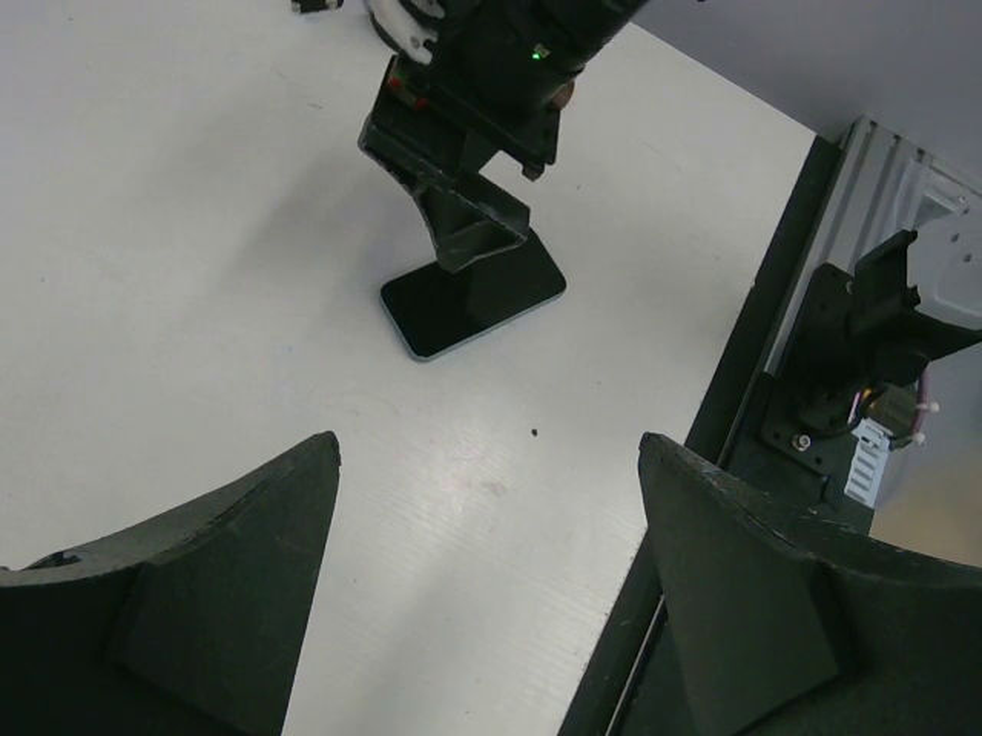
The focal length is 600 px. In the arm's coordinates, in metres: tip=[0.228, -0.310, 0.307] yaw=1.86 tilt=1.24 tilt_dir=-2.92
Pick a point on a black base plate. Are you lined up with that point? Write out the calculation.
Black base plate: at (438, 307)
Spot straight below the gripper: (409, 544)
Error right in the picture ≈ 0.013 m
Error up in the picture ≈ 0.179 m
Picture right, in the arm's axes = (cos(yaw), sin(yaw)) = (cos(1.86), sin(1.86)) = (-0.285, 0.958)
Picture up, in the arm's axes = (-sin(yaw), cos(yaw)) = (-0.958, -0.285)
Move = error right × picture right + error up × picture up = 0.013 × (-0.285, 0.958) + 0.179 × (-0.958, -0.285) = (-0.175, -0.039) m
Goal = tip + move = (0.228, -0.310) + (-0.175, -0.039) = (0.053, -0.349) m
Distance to move = √((-0.175)² + (-0.039)²) = 0.179 m
Lined up (within 0.02 m)? 0.179 ≥ 0.02, so no
